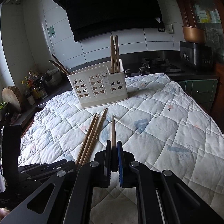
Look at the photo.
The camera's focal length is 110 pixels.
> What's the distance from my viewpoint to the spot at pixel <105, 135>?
~26.7 cm
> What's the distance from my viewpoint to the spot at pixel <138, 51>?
~96.4 cm
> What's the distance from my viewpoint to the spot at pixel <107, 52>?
~98.5 cm
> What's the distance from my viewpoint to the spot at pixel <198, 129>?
~20.0 cm
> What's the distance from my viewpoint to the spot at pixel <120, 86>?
~36.3 cm
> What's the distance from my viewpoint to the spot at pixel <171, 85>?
~40.5 cm
